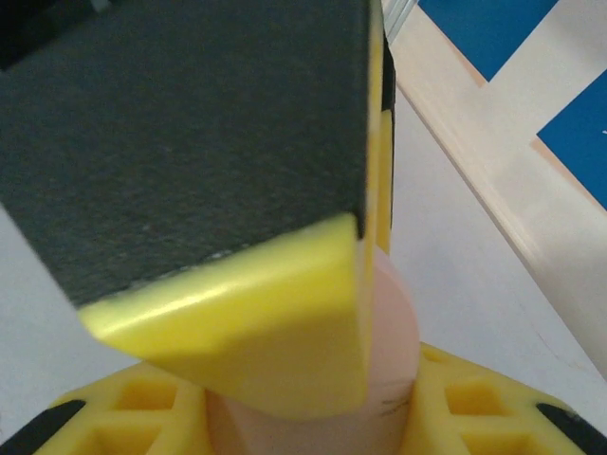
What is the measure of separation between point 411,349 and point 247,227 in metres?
0.042

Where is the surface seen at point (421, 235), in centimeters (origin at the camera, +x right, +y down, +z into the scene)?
(16.7, 1.1, 51.8)

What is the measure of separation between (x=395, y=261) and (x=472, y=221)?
0.198 meters

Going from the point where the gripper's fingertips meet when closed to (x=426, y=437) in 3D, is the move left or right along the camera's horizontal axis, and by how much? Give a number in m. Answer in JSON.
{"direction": "right", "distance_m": 0.017}

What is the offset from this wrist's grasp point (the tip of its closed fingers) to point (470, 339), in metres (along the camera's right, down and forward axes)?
(0.199, 0.099, 0.345)

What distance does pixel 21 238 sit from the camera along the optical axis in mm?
318

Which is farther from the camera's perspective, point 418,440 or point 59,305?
point 59,305

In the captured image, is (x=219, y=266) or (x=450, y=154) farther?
(x=450, y=154)

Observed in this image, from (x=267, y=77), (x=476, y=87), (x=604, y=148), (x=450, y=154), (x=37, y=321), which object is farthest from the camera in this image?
(x=450, y=154)

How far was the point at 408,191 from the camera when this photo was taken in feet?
1.863

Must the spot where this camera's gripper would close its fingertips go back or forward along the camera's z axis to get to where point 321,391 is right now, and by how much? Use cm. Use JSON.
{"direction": "back", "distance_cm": 2.8}

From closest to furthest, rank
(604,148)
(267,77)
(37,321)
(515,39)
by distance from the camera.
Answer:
(267,77) < (37,321) < (604,148) < (515,39)

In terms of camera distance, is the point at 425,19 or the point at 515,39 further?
the point at 425,19

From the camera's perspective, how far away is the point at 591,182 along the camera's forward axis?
50.0 cm

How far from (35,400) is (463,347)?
0.409 m

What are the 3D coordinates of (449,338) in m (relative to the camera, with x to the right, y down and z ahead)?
(0.170, 0.128, 0.427)

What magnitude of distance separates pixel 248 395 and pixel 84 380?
0.273 m

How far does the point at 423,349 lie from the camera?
8.2cm

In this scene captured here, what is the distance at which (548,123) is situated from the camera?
54.2 cm

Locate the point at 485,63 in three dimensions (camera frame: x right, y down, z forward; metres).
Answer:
(0.309, -0.277, 0.622)

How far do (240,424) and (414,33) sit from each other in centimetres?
83.9

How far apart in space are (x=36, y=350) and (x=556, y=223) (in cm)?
63.7

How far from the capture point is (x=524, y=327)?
0.485 m

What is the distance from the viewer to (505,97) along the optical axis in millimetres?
595

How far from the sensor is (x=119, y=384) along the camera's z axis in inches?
2.66

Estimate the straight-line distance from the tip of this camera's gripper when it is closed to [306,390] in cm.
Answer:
2.9

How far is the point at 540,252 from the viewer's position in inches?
22.17
